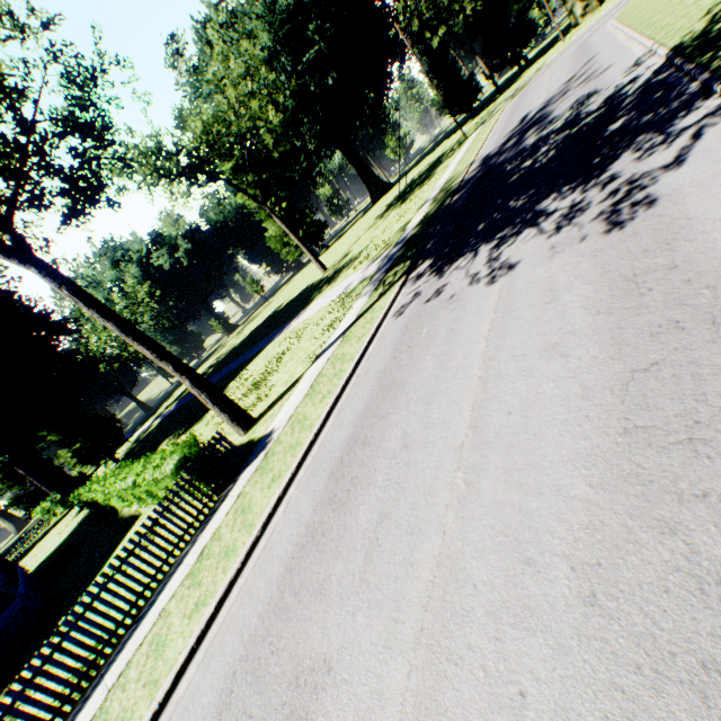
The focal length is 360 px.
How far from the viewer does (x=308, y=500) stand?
6941 mm

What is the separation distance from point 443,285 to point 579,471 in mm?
7549

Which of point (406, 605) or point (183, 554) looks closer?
point (406, 605)

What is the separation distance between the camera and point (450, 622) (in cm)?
349

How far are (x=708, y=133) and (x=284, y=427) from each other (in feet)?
37.3

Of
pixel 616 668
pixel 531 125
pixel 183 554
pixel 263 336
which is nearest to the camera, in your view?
pixel 616 668

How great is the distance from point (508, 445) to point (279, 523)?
4.76 meters

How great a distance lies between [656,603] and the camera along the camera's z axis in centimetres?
260

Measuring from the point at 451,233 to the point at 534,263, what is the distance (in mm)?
7088

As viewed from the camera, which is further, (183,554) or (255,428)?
(255,428)

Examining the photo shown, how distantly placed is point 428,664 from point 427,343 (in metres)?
6.05

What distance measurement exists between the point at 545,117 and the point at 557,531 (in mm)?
21152

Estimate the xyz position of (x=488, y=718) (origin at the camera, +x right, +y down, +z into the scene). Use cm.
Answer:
(99, 276, 278)

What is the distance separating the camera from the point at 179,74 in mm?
56469

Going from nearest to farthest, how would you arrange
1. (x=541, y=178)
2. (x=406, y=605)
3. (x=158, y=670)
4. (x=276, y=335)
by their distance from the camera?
(x=406, y=605) → (x=158, y=670) → (x=541, y=178) → (x=276, y=335)

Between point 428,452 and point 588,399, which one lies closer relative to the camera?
point 588,399

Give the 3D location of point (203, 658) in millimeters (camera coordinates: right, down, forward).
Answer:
(-2469, 4682, 5664)

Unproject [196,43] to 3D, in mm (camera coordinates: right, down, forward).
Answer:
(-21271, -41153, 46781)

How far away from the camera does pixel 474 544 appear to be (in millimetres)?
3898

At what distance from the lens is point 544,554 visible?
132 inches

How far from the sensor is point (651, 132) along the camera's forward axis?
841 cm

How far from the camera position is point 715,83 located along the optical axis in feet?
25.3

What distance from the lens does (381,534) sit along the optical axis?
195 inches
